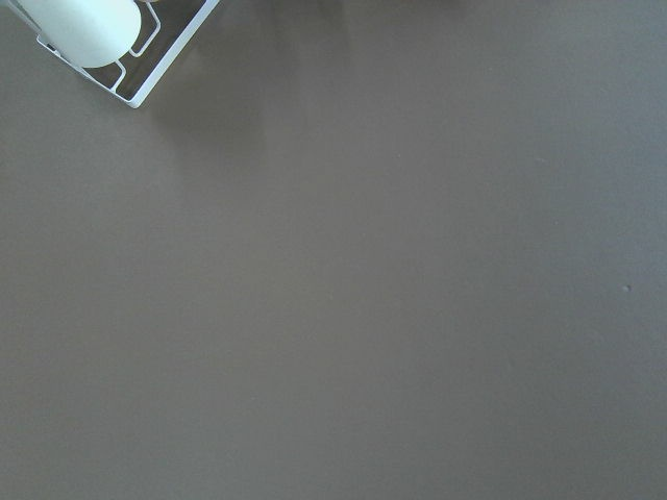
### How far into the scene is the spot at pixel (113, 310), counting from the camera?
Maybe 45.2 cm.

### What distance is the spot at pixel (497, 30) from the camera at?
I'd say 46.9 cm.

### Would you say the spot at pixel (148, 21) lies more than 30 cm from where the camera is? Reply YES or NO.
YES

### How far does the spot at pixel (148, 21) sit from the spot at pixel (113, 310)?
Estimated: 28.3 cm.

